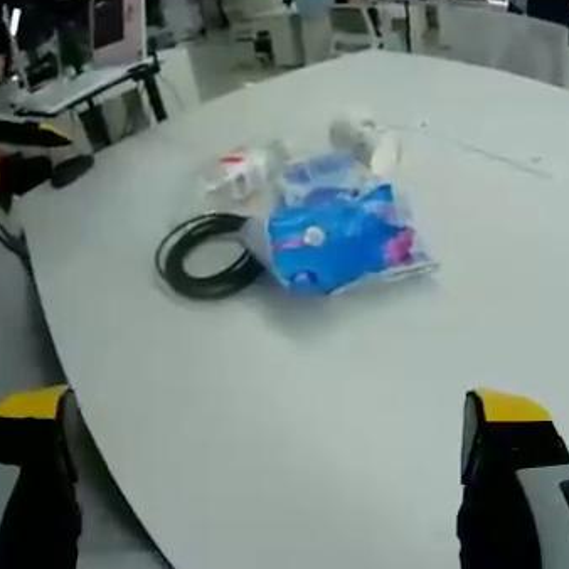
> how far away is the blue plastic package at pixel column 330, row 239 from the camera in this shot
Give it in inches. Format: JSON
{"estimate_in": 11.8}
